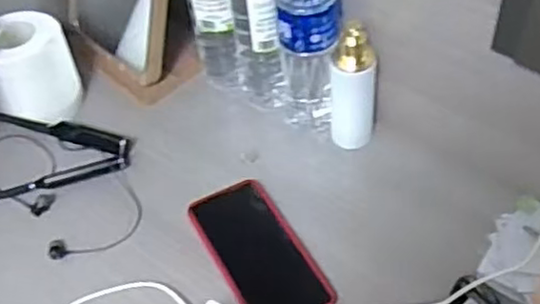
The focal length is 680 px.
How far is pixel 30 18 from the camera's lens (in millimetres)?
733

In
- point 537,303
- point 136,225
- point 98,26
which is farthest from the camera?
point 98,26

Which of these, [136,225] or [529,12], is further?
[136,225]

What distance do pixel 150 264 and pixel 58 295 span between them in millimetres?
87

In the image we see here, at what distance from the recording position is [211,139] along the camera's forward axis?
2.433ft

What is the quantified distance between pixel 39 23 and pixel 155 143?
0.173 metres

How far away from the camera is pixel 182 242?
0.657m

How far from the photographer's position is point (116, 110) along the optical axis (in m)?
0.769

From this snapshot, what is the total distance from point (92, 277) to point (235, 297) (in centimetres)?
14.2

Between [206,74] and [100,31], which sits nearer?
[206,74]

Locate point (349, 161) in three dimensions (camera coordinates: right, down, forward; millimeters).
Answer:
(84, 10, 711)

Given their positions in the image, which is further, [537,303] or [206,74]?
[206,74]

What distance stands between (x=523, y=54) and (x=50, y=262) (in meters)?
0.468

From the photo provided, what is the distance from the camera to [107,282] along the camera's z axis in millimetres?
644

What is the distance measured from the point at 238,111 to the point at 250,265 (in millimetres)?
177

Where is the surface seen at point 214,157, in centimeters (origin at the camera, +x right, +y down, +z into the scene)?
(-5.8, 0.6, 72.6)

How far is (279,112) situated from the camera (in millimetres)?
755

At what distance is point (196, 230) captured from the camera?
66.3cm

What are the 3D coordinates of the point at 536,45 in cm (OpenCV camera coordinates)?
(21.1, -8.5, 52.6)

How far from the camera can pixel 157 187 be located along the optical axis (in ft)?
2.311

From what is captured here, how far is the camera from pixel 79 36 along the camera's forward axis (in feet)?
2.649

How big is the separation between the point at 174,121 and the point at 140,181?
0.083m

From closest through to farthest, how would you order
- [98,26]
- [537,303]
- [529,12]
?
[529,12] → [537,303] → [98,26]
